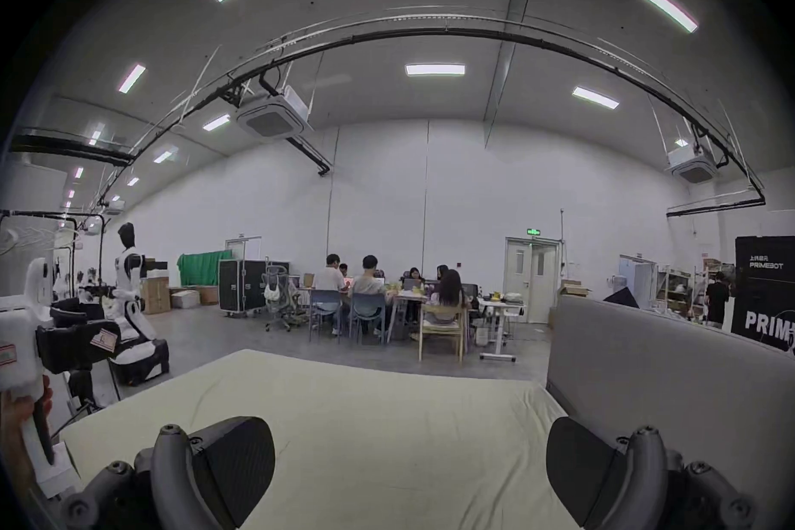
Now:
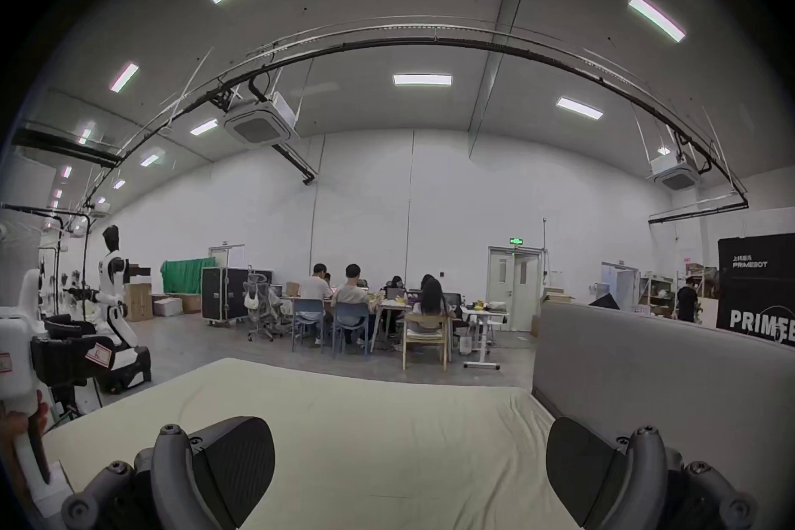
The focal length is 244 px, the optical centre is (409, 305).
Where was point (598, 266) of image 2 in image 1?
[616, 258]
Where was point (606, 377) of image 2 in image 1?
[618, 375]
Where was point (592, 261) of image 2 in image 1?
[610, 253]
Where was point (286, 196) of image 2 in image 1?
[302, 188]
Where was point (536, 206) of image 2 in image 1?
[553, 197]
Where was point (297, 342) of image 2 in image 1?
[314, 332]
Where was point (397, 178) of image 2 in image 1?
[413, 168]
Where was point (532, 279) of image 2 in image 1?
[549, 271]
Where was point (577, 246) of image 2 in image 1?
[594, 238]
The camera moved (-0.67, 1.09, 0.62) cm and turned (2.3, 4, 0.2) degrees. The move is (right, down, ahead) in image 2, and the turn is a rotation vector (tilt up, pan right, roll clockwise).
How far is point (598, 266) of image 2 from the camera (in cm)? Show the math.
Same point in image 1: (616, 258)
Lens distortion: too large to triangulate
Depth by eye ~ 583.1 cm
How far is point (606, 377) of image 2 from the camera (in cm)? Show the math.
Same point in image 1: (618, 375)
Lens distortion: too large to triangulate
Depth by eye ~ 62.8 cm
